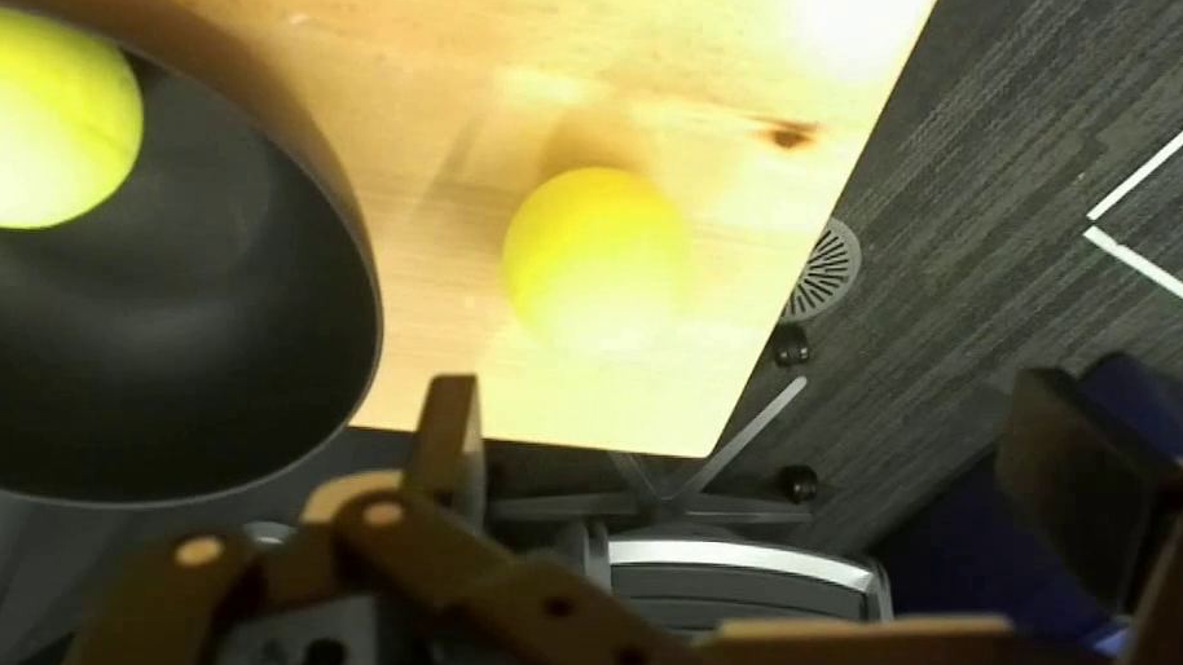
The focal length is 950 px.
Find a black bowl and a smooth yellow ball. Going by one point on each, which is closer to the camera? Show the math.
Black bowl: pixel (108, 355), depth ≈ 32.2 cm
Smooth yellow ball: pixel (596, 259), depth ≈ 29.1 cm
Compare the depths: 29.1 < 32.2
Closer to the camera: smooth yellow ball
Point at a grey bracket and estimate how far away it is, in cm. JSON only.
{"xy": [286, 648], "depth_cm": 10.0}
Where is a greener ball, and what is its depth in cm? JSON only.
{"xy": [1, 115], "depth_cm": 23.3}
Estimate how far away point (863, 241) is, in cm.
125.5
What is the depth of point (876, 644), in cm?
9.2
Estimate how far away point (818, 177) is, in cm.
31.7
